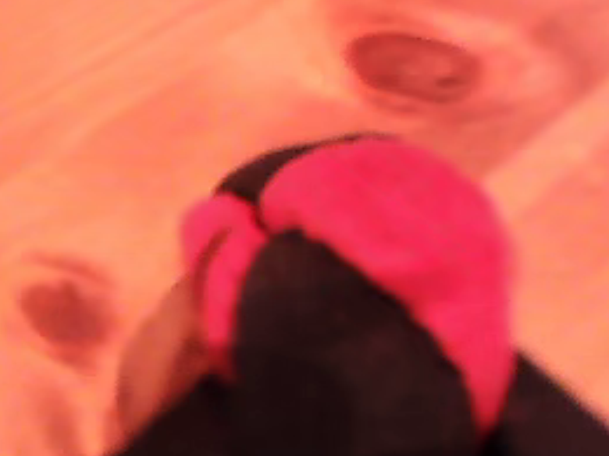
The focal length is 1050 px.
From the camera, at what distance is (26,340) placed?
14.6 centimetres

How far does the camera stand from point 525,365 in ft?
0.378

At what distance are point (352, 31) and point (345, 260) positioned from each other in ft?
0.273

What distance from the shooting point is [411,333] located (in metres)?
0.093

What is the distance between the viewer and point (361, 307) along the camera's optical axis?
93 mm

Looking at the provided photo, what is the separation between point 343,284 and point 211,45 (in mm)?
83

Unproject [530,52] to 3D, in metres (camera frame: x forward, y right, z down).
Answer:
(0.172, 0.037, -0.029)

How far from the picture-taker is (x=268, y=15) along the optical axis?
17.1cm

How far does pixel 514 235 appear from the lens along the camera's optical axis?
157 mm

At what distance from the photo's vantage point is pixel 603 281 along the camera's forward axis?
0.509 ft

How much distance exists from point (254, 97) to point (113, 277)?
0.119 ft

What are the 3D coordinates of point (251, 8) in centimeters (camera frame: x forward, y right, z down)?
(17.2, -0.9, -3.6)

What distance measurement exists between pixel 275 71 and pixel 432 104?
0.026m

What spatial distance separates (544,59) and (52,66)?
79 mm

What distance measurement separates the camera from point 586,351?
150 mm

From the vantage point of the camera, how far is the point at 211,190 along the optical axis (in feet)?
0.515

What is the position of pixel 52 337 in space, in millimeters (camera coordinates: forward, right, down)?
(146, -34, 15)

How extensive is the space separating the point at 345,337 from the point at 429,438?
0.011m
